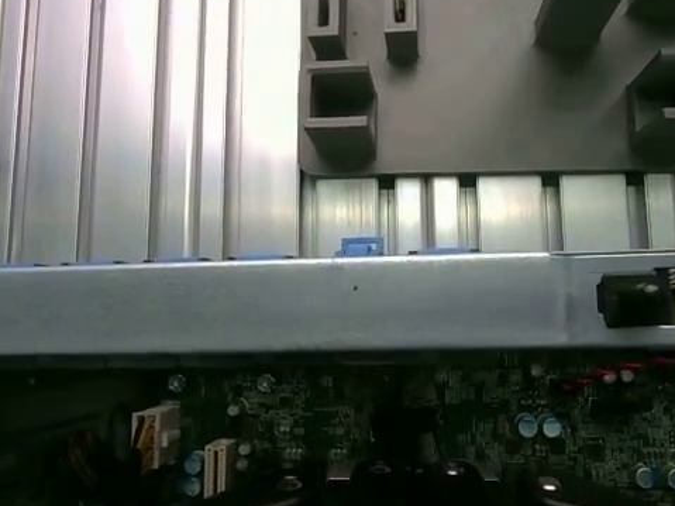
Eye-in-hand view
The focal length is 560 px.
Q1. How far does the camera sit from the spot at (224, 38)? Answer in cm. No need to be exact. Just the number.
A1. 30

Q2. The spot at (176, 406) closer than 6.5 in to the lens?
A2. No

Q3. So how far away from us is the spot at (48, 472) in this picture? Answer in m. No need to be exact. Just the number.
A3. 0.20

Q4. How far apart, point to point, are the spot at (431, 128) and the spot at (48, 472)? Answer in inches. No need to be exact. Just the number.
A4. 9

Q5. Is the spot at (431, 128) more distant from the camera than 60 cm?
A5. No

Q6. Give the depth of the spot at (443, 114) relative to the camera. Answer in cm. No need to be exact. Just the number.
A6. 27

